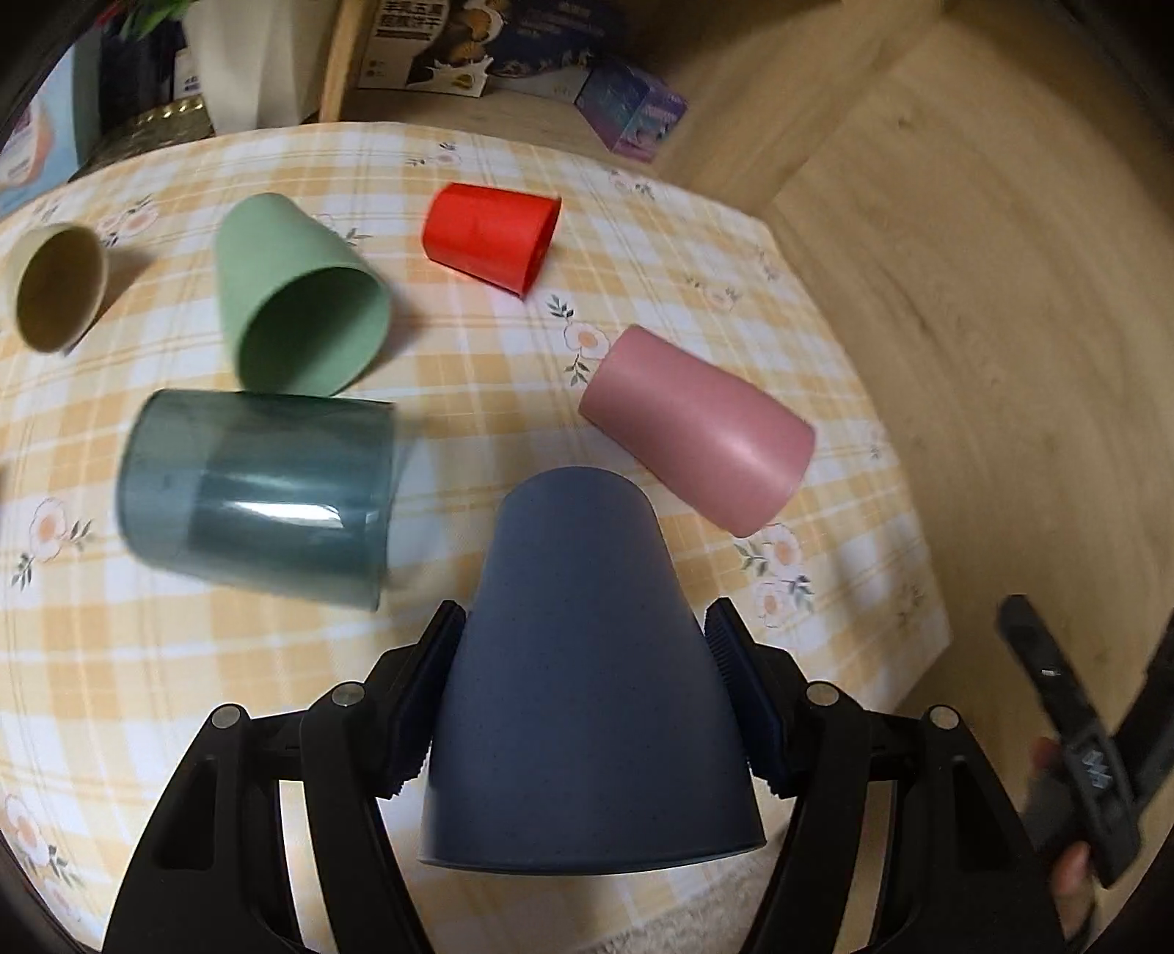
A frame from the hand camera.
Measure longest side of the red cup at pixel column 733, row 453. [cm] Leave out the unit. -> 10.4
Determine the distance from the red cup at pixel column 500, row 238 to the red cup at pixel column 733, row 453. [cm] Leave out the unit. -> 15.8
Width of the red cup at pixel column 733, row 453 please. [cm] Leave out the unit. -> 6.3
